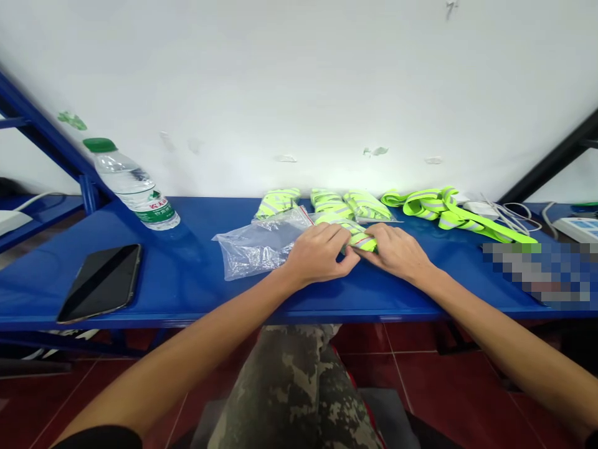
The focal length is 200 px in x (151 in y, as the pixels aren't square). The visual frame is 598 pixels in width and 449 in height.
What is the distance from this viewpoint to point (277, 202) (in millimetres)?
460

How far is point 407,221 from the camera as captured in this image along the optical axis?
0.502 metres

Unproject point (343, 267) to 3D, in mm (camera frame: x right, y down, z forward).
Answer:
(64, 81, 273)

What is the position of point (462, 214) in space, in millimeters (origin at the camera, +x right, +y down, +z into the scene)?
(381, -31, 425)

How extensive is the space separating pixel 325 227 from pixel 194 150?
41.4cm

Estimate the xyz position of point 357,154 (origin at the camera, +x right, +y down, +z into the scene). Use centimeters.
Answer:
(16.5, -26.2, 53.9)

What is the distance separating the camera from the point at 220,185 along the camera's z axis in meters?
0.545

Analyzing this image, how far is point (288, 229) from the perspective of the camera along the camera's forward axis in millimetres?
368

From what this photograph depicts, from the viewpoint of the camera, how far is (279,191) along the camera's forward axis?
0.509 m

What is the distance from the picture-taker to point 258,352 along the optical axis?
363mm

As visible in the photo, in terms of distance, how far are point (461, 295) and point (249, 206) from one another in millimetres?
554

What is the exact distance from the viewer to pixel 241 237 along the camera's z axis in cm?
36.0

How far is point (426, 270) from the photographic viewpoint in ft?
0.920

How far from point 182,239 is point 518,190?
3.062 feet

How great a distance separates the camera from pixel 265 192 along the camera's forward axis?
562mm
